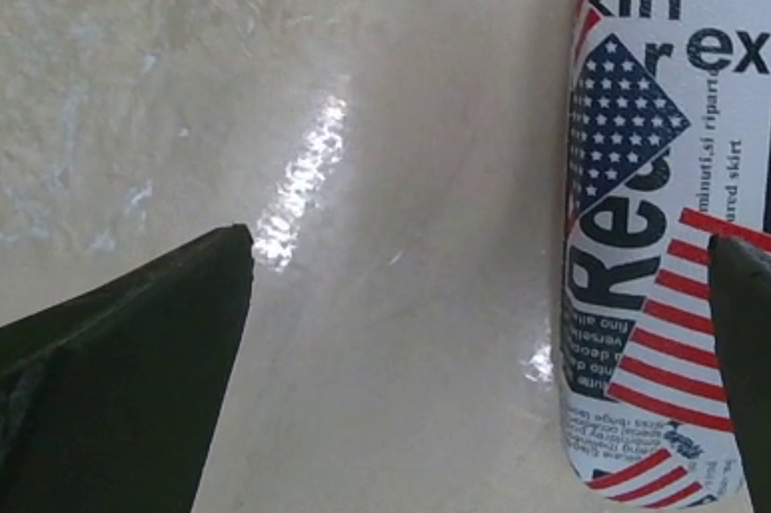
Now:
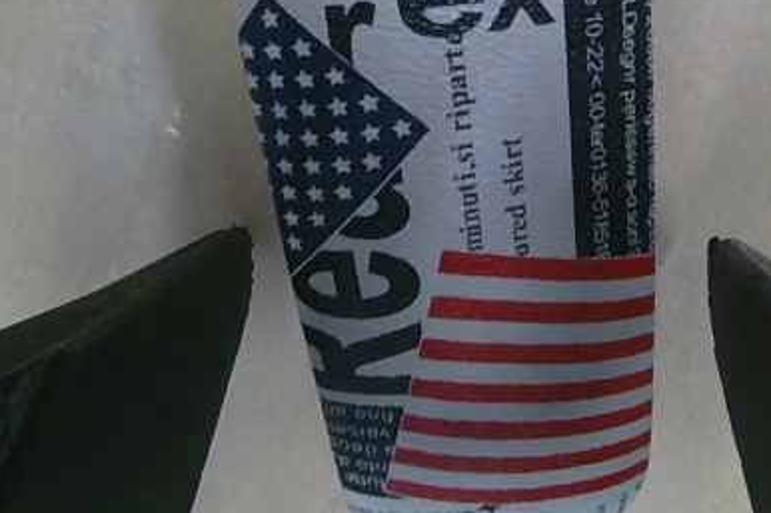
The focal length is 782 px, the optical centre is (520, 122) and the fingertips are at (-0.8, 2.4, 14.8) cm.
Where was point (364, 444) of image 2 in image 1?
[600, 349]
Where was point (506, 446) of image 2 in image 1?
[698, 370]
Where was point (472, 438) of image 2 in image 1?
[676, 357]
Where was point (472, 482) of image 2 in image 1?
[668, 396]
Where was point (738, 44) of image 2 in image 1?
out of view
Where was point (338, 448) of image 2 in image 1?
[579, 354]
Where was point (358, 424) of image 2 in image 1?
[600, 332]
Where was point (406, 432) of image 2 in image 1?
[633, 342]
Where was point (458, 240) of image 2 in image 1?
[694, 201]
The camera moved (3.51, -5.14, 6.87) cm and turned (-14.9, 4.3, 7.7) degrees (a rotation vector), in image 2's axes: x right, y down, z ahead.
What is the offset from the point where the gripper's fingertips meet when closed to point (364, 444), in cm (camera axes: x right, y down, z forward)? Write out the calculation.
Same point in image 1: (600, 349)
Lens distortion: small
Without the rotation = (600, 349) rotated by (14.9, -4.3, -7.7) degrees = (554, 131)
Parallax in y = 131 − 444 = -313 px
Pixels from centre = 131 − 122 = 9 px
Depth = (focal length × move down − pixels from centre × move ahead) ÷ parallax = (782 × (-5.14) − 9 × 6.87) ÷ (-313) = (-4019.48 − 61.83) ÷ (-313) = -4081.31 ÷ (-313) = 13.0 cm
Right of the camera = (x − centre x) × depth ÷ focal length = (364 − 520) × 13.0 ÷ 782 = -2.6 cm
Down from the camera = (y − centre y) × depth ÷ focal length = (444 − 122) × 13.0 ÷ 782 = 5.4 cm
From the fingertips = (right, down, depth) − fingertips = (-2.6, 5.4, 13.0) − (-0.8, 2.4, 14.8) = (-1.8, 3.0, -1.8) cm
Between the fingers? maybe
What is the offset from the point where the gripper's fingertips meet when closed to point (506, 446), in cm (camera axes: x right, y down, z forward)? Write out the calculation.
Same point in image 1: (698, 370)
Lens distortion: small
Without the rotation = (698, 370) rotated by (14.9, -4.3, -7.7) degrees = (647, 137)
Parallax in y = 137 − 446 = -309 px
Pixels from centre = 137 − 122 = 15 px
Depth = (focal length × move down − pixels from centre × move ahead) ÷ parallax = (782 × (-5.14) − 15 × 6.87) ÷ (-309) = (-4019.48 − 103.05) ÷ (-309) = -4122.53 ÷ (-309) = 13.3 cm
Right of the camera = (x − centre x) × depth ÷ focal length = (506 − 520) × 13.3 ÷ 782 = -0.2 cm
Down from the camera = (y − centre y) × depth ÷ focal length = (446 − 122) × 13.3 ÷ 782 = 5.5 cm
From the fingertips = (right, down, depth) − fingertips = (-0.2, 5.5, 13.3) − (-0.8, 2.4, 14.8) = (0.6, 3.1, -1.5) cm
Between the fingers? maybe
